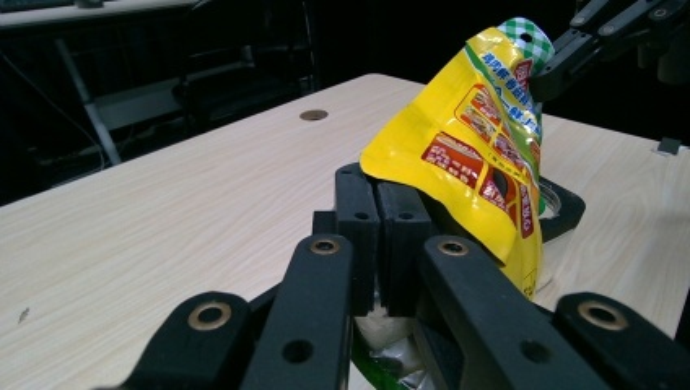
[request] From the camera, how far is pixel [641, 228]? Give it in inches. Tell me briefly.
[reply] 13.8 inches, roughly.
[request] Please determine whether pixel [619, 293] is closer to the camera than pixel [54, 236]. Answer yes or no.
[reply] yes
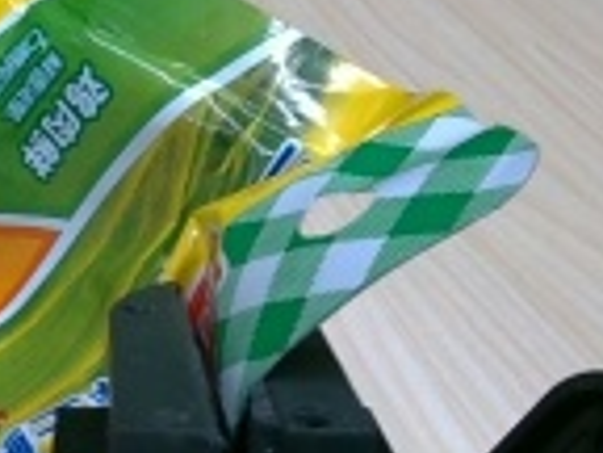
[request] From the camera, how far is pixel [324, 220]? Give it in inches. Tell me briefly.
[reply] 3.7 inches, roughly.
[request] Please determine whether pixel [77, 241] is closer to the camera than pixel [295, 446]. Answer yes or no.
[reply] no
